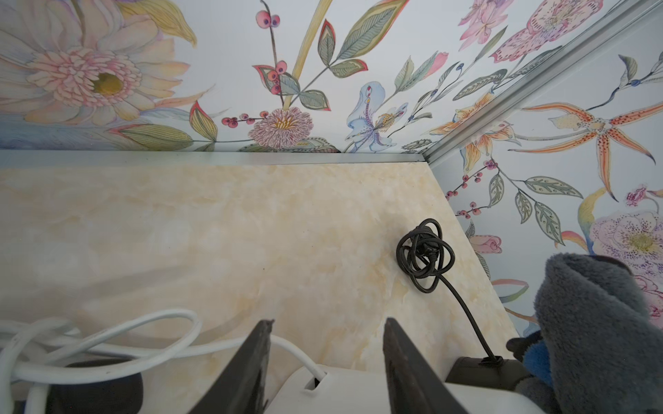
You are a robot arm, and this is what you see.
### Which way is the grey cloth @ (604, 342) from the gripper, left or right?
Right

